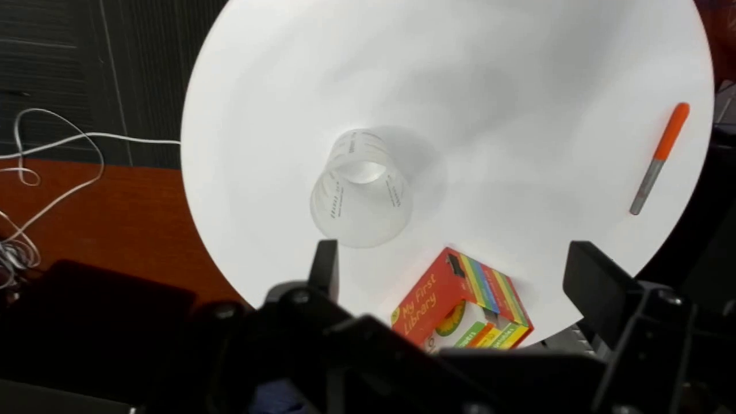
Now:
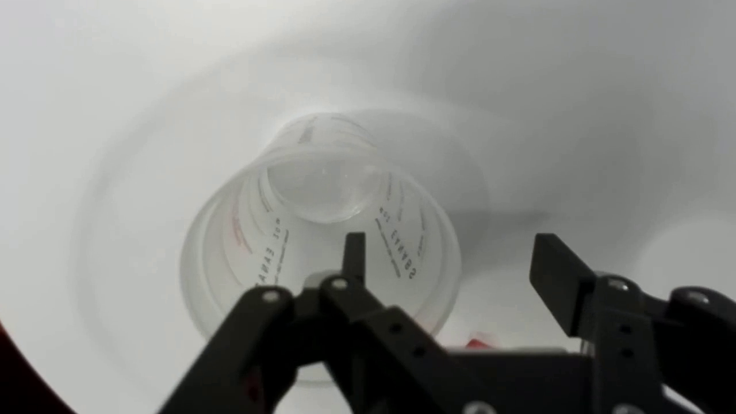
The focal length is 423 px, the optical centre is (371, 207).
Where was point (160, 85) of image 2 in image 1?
[278, 119]
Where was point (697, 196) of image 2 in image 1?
[570, 163]
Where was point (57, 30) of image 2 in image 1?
[233, 97]
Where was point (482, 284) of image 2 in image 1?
[449, 216]
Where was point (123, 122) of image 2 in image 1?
[260, 137]
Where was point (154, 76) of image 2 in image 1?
[276, 115]
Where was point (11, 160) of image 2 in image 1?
[208, 157]
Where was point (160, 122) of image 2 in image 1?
[278, 136]
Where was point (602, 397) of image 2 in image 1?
on the gripper
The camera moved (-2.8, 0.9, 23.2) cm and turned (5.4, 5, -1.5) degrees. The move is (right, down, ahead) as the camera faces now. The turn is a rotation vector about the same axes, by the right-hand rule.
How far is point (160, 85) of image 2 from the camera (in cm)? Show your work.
Same point in image 1: (278, 119)
Lens distortion: small
Corrected for the turn = (278, 119) rotated by (-5.4, -5, 1.5) degrees = (242, 156)
Shift in x = 242 - 160 = 82 px
Pixels from centre = 242 - 371 = -129 px
Depth = (focal length × move right - pixels from centre × move ahead) / shift = (423 × (-2.8) - (-129) × 23.2) / 82 = (-1184.4 - (-2992.8)) / 82 = 1808.4 / 82 = 22.1 cm
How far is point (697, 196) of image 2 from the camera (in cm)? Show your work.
Same point in image 1: (570, 163)
Lens distortion: small
Corrected for the turn = (570, 163) rotated by (-5.4, -5, 1.5) degrees = (526, 208)
Shift in x = 526 - 697 = -171 px
Pixels from centre = 526 - 371 = 155 px
Depth = (focal length × move right - pixels from centre × move ahead) / shift = (423 × (-2.8) - 155 × 23.2) / (-171) = (-1184.4 - 3596) / (-171) = -4780.4 / (-171) = 28.0 cm
